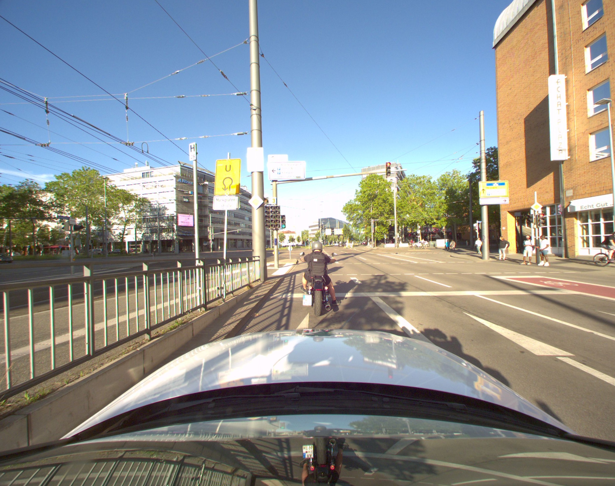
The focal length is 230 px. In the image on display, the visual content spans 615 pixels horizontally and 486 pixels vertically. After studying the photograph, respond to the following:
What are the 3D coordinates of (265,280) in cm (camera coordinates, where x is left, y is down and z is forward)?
(176, 147, 877)

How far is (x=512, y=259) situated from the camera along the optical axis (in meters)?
16.5

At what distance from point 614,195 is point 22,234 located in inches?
4416

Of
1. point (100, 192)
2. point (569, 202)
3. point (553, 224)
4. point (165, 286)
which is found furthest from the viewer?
point (100, 192)

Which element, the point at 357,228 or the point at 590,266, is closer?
the point at 590,266

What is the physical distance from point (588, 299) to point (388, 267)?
27.1ft

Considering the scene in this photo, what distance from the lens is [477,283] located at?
823 cm

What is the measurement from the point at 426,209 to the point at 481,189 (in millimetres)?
45977

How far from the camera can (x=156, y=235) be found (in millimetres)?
66328

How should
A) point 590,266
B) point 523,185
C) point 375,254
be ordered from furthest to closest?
1. point 375,254
2. point 523,185
3. point 590,266

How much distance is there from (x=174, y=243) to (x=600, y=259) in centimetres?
7510

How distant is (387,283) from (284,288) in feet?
12.6

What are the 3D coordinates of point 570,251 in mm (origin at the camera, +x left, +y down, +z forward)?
(-17657, 648, 15695)

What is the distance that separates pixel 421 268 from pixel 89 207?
63376mm

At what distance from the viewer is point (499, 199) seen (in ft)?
58.5

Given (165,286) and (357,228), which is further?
(357,228)

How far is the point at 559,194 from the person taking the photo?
54.0 feet

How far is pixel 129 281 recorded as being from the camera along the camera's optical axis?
257 cm

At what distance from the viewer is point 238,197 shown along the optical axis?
211 inches

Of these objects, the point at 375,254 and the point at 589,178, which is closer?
the point at 589,178

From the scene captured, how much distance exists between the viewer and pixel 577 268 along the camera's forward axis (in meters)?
11.9

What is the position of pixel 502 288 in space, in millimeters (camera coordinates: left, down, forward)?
(-6125, 1470, 7373)

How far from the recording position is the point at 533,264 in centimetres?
1400
